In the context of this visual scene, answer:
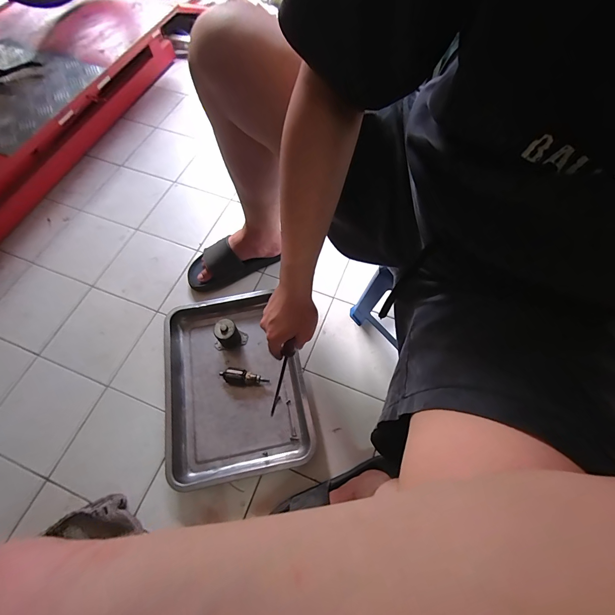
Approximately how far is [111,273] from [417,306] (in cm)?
78.5

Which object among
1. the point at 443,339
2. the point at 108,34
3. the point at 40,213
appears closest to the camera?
the point at 443,339

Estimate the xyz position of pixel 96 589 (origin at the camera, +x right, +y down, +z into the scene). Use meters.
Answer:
(-0.061, 0.082, 0.092)

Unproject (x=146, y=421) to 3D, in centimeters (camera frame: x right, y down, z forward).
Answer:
(-35.1, 25.0, 69.1)

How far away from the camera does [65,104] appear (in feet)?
2.859

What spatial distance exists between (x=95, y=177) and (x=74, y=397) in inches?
26.56

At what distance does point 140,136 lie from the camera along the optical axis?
1055mm

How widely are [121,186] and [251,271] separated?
514mm

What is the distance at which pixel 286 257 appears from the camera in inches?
16.02

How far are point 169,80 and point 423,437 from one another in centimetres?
149.8

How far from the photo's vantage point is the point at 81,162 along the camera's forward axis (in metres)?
0.999

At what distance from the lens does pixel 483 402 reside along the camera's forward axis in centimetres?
24.2

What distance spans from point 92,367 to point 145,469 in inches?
10.46

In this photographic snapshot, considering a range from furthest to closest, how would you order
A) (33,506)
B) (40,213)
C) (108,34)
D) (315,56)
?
(108,34) > (40,213) > (33,506) > (315,56)

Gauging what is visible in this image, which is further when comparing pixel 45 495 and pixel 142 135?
pixel 142 135

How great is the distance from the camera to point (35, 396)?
70.4 cm

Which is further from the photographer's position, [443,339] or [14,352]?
[14,352]

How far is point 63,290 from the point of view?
822 millimetres

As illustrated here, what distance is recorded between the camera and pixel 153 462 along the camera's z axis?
65.3 cm

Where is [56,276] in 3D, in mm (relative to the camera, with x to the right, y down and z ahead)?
(-664, -83, 838)

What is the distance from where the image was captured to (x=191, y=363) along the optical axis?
2.388 ft

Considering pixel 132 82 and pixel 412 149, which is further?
pixel 132 82

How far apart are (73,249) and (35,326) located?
8.73 inches
